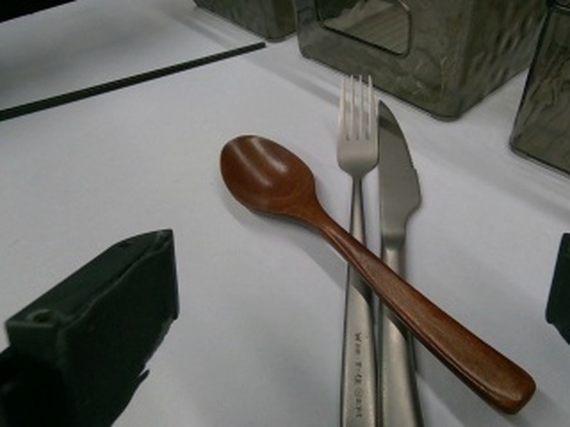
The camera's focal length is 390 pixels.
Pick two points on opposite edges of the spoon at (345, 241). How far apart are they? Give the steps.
True size ≈ 17.2 cm
Endpoints: (227, 146), (532, 392)
Size in pixels = √((532 − 227)² + (392 − 146)²) = 392 px
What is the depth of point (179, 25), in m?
0.385
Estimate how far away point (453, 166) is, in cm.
20.8
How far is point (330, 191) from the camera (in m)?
0.206
